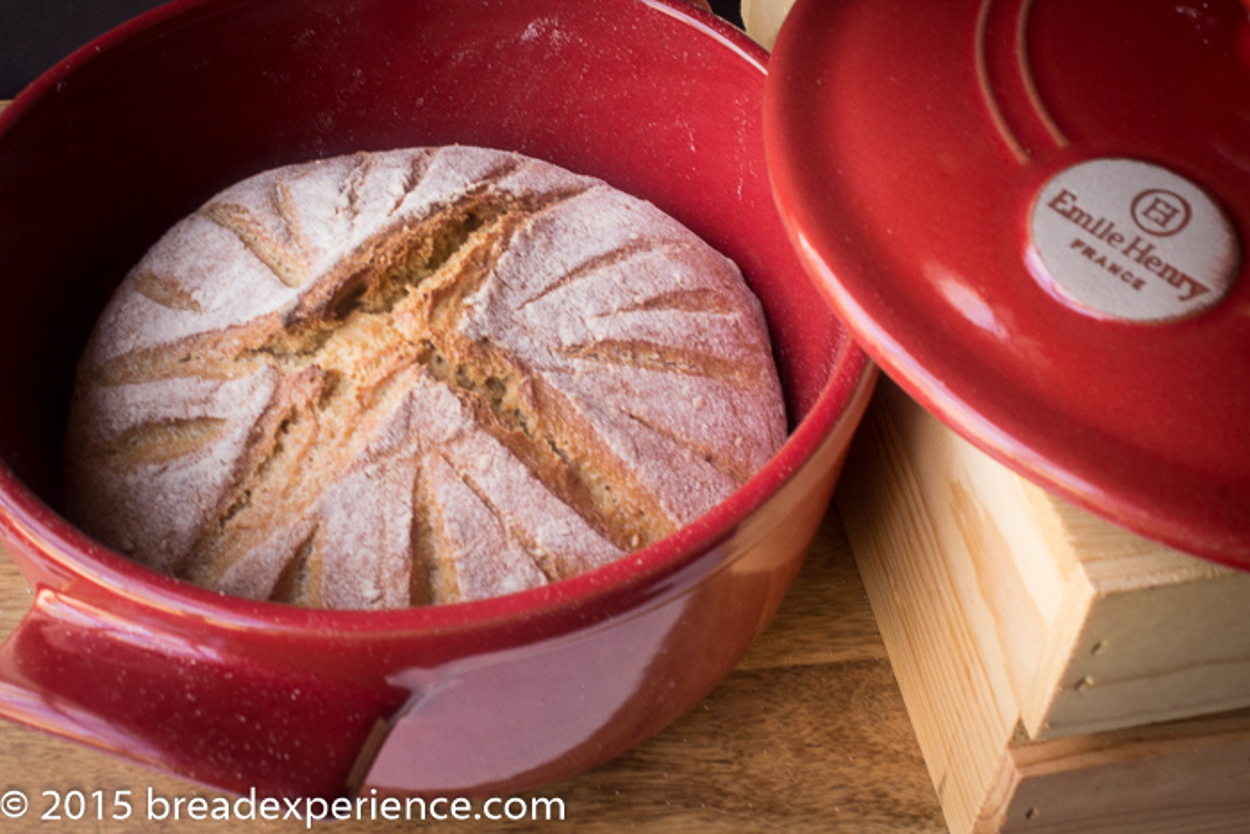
Along its longest axis, how long is the scored bread crust at (415, 383)? Use a full sentence.
Taking its longest dimension, the scored bread crust at (415, 383) measures about 210 mm.
If I'm looking through this camera, how far away is the scored bread crust at (415, 383)? Use a full sentence.
Along the camera's viewing axis, the scored bread crust at (415, 383) is 487 mm out.
